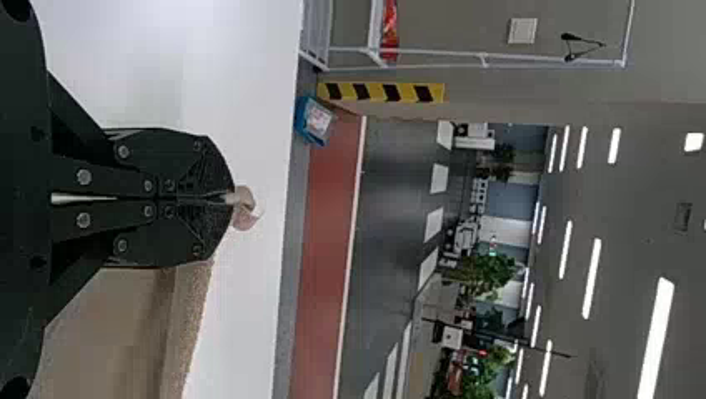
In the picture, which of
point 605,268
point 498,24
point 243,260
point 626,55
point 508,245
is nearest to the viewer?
point 243,260

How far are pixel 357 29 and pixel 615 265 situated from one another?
4597mm

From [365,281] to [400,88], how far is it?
90.51 inches

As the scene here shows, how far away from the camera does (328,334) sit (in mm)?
3061

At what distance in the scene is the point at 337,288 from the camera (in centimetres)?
310.5

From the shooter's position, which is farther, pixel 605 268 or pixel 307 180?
pixel 605 268

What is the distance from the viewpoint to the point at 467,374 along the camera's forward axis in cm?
1125.0

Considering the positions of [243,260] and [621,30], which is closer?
[243,260]

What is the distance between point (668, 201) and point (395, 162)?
107.07 inches

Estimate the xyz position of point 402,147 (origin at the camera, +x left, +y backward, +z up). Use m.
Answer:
(-0.605, -4.466, 0.629)

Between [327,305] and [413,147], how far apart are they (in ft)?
9.252

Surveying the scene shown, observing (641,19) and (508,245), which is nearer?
(641,19)

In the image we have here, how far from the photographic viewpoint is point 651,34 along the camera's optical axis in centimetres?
162.0

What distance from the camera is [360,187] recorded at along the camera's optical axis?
3286mm

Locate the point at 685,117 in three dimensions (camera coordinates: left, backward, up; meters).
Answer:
(-1.685, -1.813, 0.411)

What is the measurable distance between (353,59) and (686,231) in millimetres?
3203

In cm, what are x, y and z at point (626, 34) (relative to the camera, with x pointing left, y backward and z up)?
(-115.2, -150.3, 69.2)

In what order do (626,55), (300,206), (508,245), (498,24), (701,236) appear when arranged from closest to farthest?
(626,55)
(498,24)
(300,206)
(701,236)
(508,245)

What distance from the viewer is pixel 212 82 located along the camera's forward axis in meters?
0.476

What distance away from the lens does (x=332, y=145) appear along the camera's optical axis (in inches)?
103.33

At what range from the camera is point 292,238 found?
2276 mm

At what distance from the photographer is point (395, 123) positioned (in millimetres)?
4082

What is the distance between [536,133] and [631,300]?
1124.4cm
